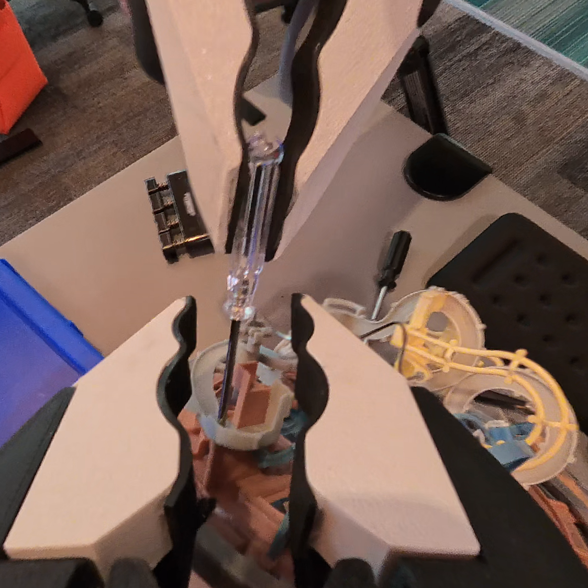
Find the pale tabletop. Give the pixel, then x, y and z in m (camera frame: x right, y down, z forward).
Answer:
[91, 271], at (-0.169, -0.018, 0.338)

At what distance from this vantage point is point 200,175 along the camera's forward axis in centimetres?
10.9

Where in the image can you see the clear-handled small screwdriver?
[251, 232]

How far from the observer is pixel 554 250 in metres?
0.349

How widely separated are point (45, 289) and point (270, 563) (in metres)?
0.301

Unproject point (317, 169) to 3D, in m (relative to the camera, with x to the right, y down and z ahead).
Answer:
(0.005, -0.031, 0.114)

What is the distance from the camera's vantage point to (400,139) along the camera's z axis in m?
0.433

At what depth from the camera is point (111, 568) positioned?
55mm

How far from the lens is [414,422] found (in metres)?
0.085

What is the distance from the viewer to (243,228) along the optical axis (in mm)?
116

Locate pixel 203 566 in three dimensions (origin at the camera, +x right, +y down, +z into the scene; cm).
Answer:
(-2.7, 8.0, 11.3)

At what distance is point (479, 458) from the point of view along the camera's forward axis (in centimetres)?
7.8

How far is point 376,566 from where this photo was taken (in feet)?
0.198
